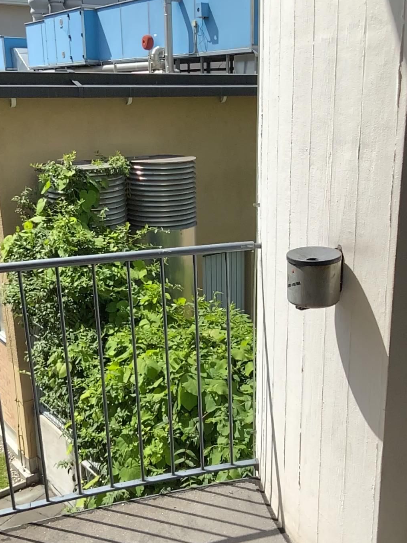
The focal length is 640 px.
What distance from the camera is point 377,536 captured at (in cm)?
189

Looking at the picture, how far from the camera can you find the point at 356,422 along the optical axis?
1837 mm

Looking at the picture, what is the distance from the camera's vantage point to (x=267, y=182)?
7.17ft

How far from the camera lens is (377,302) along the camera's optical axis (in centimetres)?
172

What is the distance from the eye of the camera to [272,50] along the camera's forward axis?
6.83 feet

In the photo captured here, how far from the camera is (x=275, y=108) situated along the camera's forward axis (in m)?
2.08

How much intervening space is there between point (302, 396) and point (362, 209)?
72 centimetres

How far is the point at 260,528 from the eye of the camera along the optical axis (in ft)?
7.76

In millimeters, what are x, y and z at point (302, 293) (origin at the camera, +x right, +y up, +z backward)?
(278, -63, -1774)

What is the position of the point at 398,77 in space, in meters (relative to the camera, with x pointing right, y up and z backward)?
(0.48, 0.47, -1.55)

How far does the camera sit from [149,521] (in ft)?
7.96

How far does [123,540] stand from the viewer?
232cm

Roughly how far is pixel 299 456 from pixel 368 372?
54 centimetres

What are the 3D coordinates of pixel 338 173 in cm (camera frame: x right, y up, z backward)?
(38, 27, -177)
